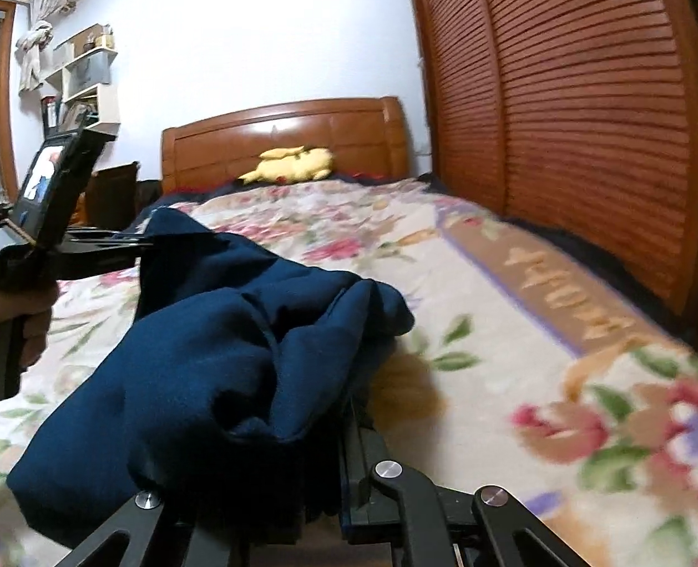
Estimate the distance that separates the surface at (578, 390) and the surface at (577, 476). (Unit: inches) A rough figure will do.
=> About 3 inches
Work out how far the surface at (291, 29) is from the camera's viewpoint. (Unit: inches) A rough figure will do.
=> About 62 inches
Estimate the camera's range to the surface at (512, 269). (Unit: inches) A rough figure will do.
=> About 17 inches
At what distance from the camera does the surface at (577, 476) appear? (Unit: inches) A rough figure will do.
=> About 6 inches
Range to the surface at (578, 390)? (Unit: inches) A rough figure will do.
=> About 9 inches
Distance of the surface at (600, 206) from camera < 50 inches? (yes/no)
=> Yes
